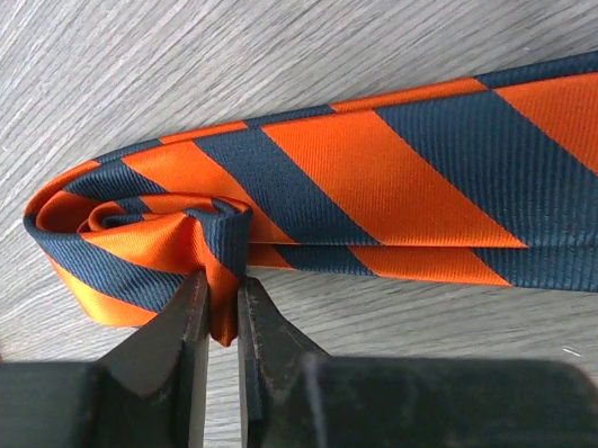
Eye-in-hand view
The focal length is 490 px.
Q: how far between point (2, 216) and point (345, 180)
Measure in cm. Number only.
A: 19
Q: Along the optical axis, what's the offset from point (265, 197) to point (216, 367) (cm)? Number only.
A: 5
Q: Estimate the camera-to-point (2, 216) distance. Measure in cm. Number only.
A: 23
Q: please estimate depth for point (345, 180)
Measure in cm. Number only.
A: 12
